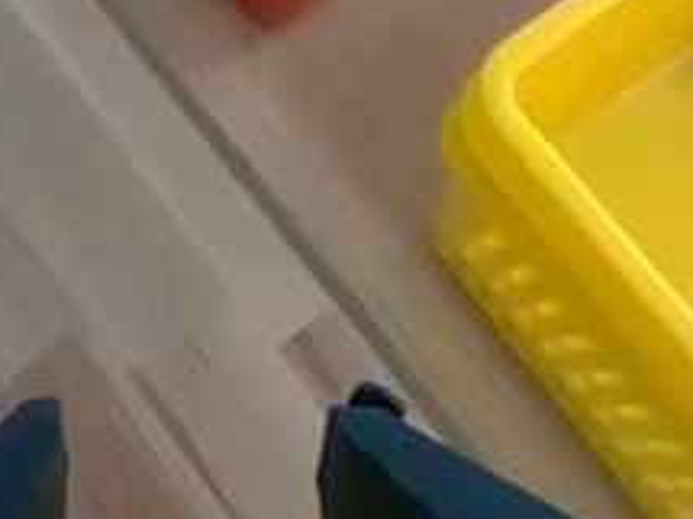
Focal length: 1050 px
Q: How far does the surface at x=594, y=510 lie from the point of view of this shot, in cm? Spell it out.
A: twenty-two centimetres
Q: Estimate the camera's range to the surface at x=530, y=198. (in cm) Spell it out.
A: sixteen centimetres
Q: Depth-wise, how much farther is the surface at x=169, y=430 than the surface at x=381, y=88, in cm? Spell it out.
A: eleven centimetres
Q: How far does the surface at x=311, y=459 lie from the point of view of this shot, in cm? Spell it out.
A: thirty-five centimetres
Q: how far away is the surface at x=256, y=17 from the camera in this shot
(in cm) Spell it out.
A: twenty-two centimetres
Q: distance from camera to the surface at x=323, y=169, in cm? Spell it out.
A: twenty-two centimetres
